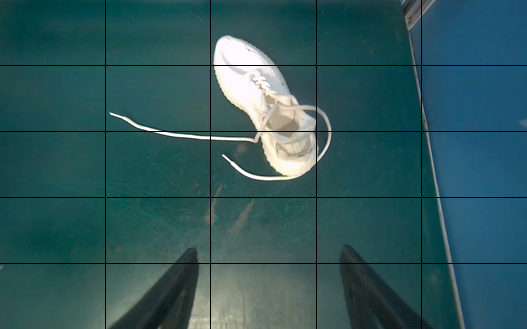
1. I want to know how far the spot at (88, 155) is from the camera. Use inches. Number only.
11.6
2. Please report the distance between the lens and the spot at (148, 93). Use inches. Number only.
12.4
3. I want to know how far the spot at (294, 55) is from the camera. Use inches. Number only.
12.9
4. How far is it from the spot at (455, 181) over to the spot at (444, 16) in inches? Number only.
9.8
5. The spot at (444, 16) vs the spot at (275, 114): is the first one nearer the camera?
No.
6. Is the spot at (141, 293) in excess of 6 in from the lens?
Yes.
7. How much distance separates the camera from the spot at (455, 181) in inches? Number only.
10.2
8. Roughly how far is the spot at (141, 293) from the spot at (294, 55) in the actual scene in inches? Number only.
16.2
